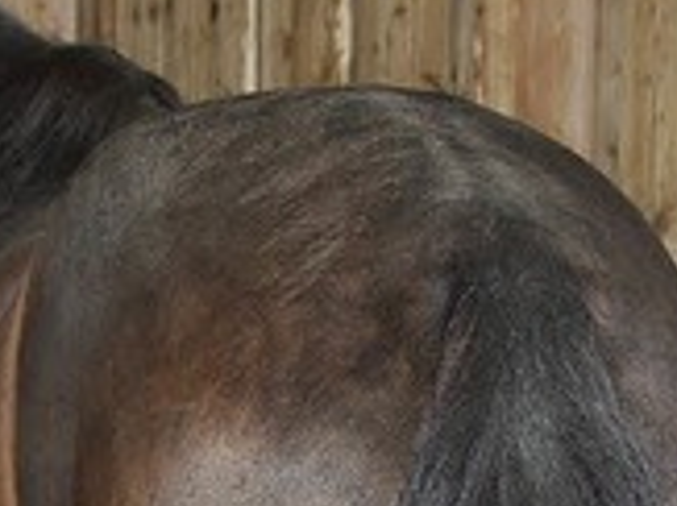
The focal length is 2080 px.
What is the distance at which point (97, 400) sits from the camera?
180cm

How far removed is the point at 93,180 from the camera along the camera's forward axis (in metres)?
2.00

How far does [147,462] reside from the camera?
1706mm

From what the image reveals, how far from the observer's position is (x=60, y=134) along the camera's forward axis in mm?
2496

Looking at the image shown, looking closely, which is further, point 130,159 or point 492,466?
point 130,159

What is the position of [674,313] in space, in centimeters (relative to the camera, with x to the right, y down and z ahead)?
(27, 5, 180)

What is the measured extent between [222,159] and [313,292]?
241 mm

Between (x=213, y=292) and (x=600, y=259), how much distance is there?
0.31 m

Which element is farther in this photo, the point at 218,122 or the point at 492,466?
the point at 218,122

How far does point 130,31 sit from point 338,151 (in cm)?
292

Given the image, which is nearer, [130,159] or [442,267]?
[442,267]

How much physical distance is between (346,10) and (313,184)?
2386 mm

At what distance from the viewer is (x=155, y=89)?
250 centimetres

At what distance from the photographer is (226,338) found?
5.61ft

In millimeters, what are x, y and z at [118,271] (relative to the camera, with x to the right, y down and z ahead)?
(-195, 16, 1863)

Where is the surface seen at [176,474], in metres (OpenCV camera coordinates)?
(-0.13, 0.18, 1.68)

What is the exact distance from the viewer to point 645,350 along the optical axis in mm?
1732

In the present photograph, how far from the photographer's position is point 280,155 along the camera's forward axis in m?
1.86

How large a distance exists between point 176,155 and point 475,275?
0.39m

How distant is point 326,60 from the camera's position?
4192 millimetres

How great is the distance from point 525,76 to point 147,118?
1594 mm
